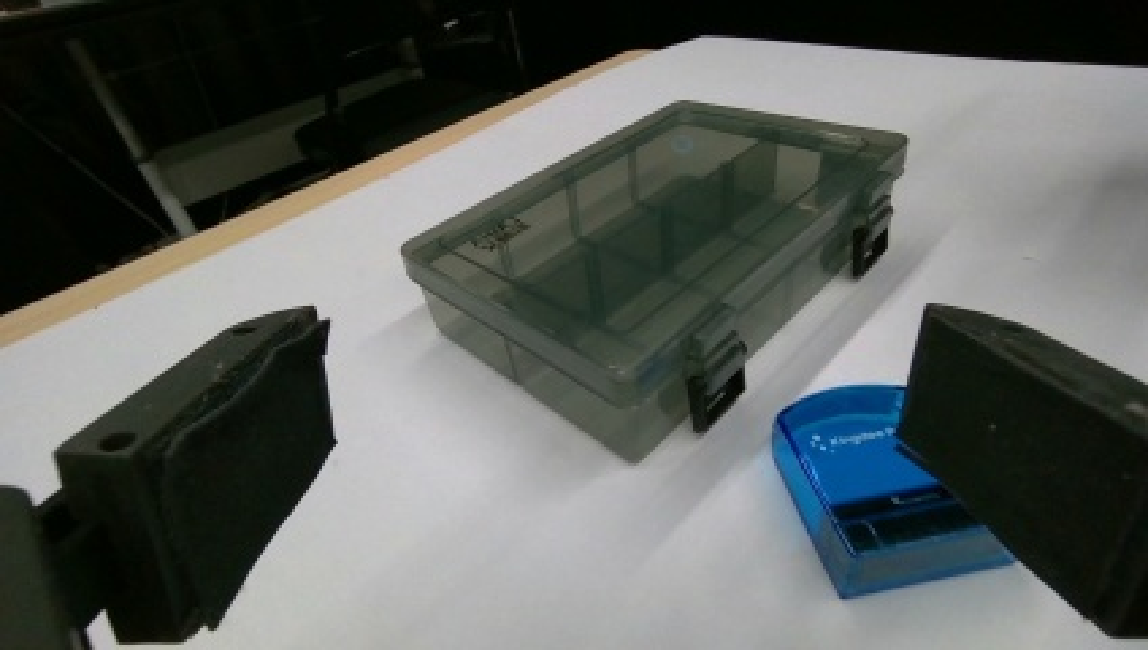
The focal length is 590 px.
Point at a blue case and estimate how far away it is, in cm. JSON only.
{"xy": [894, 534], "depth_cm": 15.1}
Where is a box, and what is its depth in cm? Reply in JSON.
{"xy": [615, 277], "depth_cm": 26.1}
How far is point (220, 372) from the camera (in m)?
0.070
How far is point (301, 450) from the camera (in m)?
0.082
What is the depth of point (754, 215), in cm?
32.1
